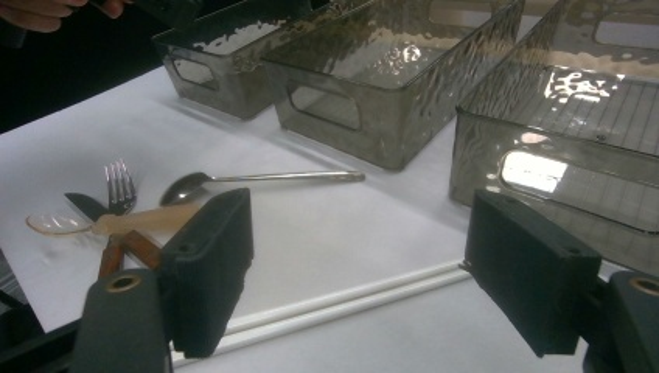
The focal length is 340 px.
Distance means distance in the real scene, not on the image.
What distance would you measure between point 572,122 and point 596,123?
1.8cm

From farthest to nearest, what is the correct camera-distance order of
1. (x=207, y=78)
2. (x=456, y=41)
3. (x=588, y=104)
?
1. (x=456, y=41)
2. (x=207, y=78)
3. (x=588, y=104)

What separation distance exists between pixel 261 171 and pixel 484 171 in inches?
7.38

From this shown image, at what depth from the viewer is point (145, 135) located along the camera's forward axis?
388 millimetres

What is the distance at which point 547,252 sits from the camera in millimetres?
69

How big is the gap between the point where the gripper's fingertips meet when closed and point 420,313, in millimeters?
115

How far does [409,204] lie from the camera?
0.847ft

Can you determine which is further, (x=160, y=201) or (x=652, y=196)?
(x=160, y=201)

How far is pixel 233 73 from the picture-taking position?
0.35 meters

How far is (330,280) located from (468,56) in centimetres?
23.1

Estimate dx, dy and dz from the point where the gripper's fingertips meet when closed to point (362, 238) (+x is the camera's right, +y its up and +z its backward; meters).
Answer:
(0.015, -0.030, -0.128)

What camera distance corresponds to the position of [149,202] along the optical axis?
0.985 ft

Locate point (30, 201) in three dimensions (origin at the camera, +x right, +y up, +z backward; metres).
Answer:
(-0.288, -0.014, -0.322)

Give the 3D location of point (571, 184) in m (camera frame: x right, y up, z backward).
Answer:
(0.175, 0.002, -0.243)

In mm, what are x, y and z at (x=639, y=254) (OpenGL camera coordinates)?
(170, -37, -184)

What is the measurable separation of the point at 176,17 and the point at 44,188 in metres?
0.23

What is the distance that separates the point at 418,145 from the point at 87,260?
0.923 ft

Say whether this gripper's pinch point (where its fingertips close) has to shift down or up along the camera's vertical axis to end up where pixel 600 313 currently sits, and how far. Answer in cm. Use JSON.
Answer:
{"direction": "down", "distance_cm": 1.7}

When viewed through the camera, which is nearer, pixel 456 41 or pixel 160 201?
pixel 160 201

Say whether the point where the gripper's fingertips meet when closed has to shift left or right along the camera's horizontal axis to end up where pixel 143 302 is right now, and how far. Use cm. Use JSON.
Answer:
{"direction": "left", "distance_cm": 4.1}

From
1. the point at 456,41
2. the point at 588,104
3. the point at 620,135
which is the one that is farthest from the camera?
the point at 456,41

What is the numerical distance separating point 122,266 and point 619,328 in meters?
0.28

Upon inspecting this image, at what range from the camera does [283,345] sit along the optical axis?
7.52 inches

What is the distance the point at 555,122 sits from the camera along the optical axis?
30.8 cm

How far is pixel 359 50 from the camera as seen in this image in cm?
41.7

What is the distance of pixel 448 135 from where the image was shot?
1.030 ft
